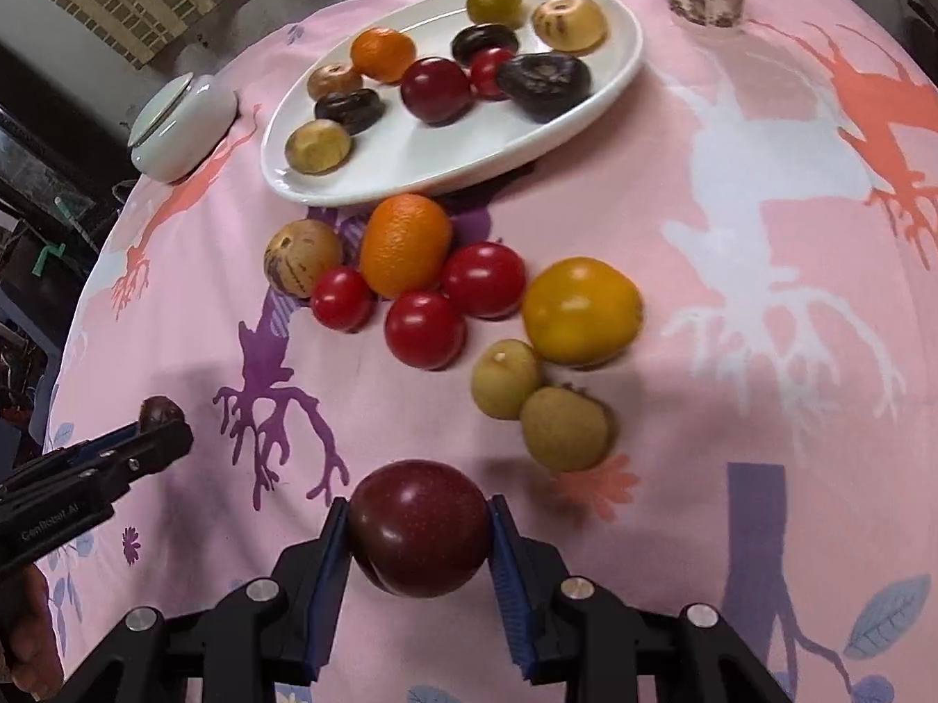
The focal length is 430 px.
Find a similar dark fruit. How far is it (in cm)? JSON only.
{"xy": [421, 535], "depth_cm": 9.5}
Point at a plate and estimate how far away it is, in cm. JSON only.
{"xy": [398, 155], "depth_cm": 21.5}
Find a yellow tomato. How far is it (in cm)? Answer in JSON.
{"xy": [583, 312], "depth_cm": 12.3}
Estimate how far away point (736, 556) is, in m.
0.107
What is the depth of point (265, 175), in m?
0.220
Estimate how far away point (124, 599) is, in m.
0.233
